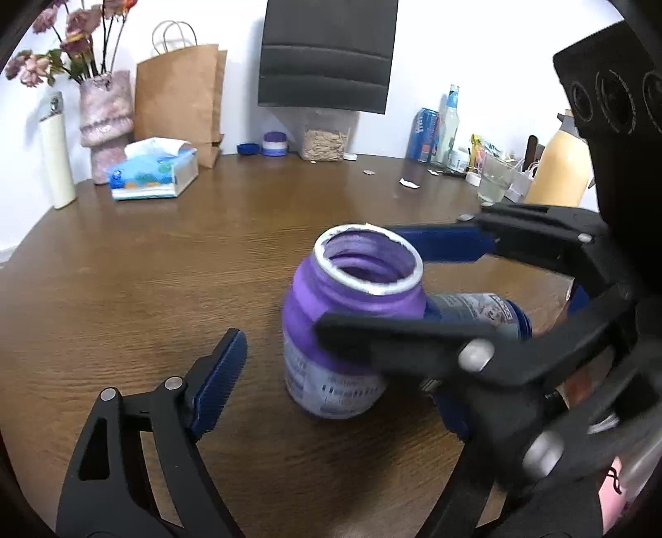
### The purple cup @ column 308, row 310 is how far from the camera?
approximately 9.0 centimeters

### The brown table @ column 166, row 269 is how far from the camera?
approximately 21.2 centimeters

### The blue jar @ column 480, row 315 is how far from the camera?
approximately 12.7 centimeters

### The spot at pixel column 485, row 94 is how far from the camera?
approximately 56.5 centimeters

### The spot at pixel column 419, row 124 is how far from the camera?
approximately 59.4 centimeters

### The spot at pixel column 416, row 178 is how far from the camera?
approximately 53.4 centimeters

